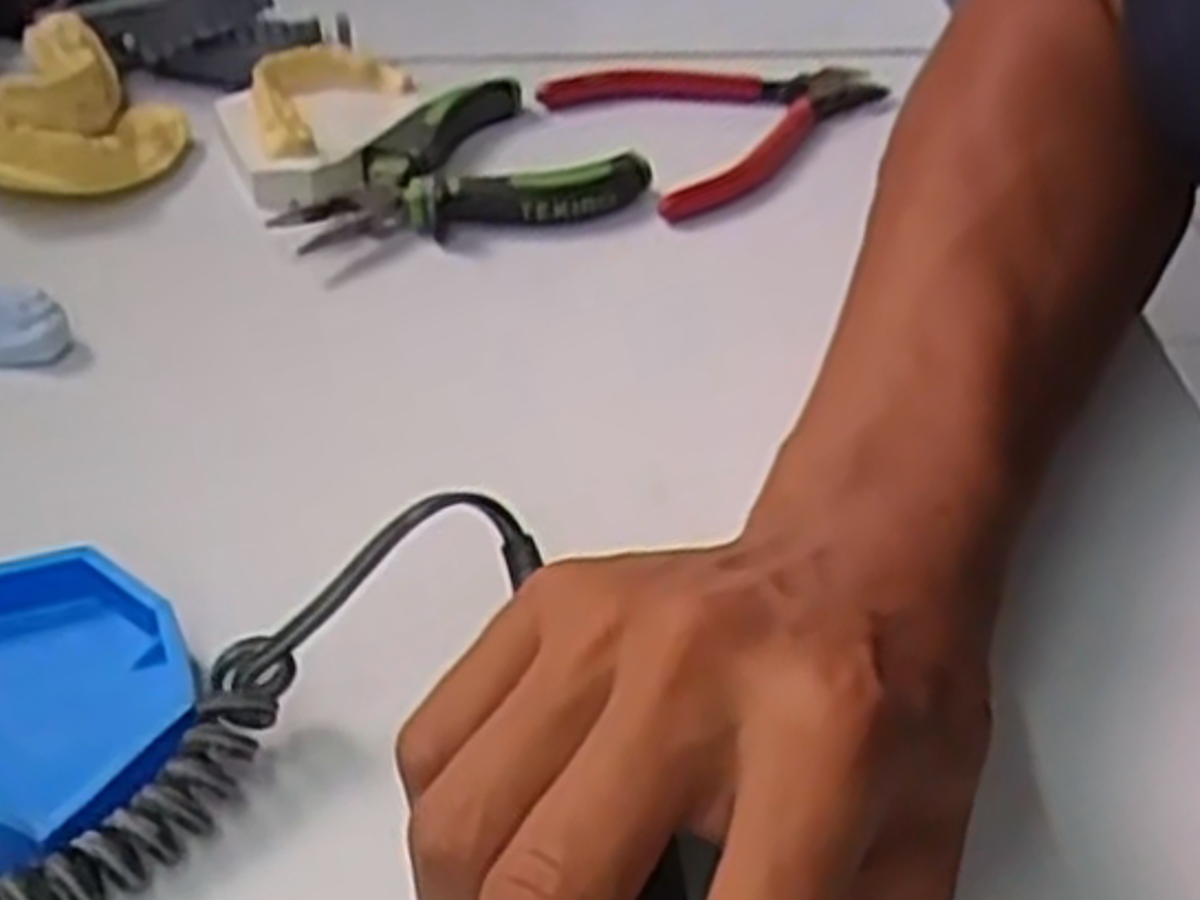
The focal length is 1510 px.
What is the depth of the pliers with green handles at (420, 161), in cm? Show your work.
Edge pixels: (266, 223), (651, 168)
Physical size across the view ≈ 12.7 cm
Size in the image = √((651 - 266)² + (223 - 168)²) = 389 px
Distance from the camera = focal length × physical size / size in the image = 1510 × 12.7 / 389 = 49.3 cm
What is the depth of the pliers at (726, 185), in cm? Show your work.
Edge pixels: (535, 96), (886, 96)
Physical size across the view ≈ 12.7 cm
Size in the image = 886 - 535 = 351 px
Distance from the camera = focal length × physical size / size in the image = 1510 × 12.7 / 351 = 54.6 cm
